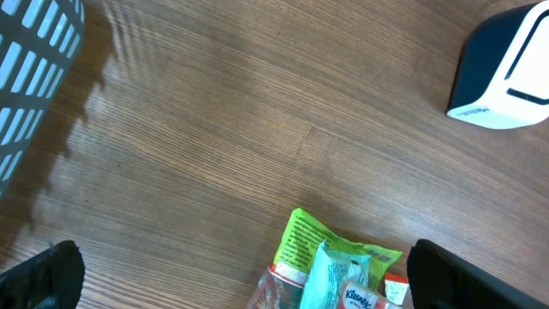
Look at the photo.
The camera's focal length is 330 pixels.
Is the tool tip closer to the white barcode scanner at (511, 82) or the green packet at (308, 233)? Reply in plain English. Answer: Between the white barcode scanner at (511, 82) and the green packet at (308, 233), the closer to the fingers is the green packet.
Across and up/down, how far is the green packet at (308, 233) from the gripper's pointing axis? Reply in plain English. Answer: In the end effector's frame, pointing the fingers straight at the green packet at (308, 233) calls for a shift of 6.3 cm to the right and 16.0 cm down.
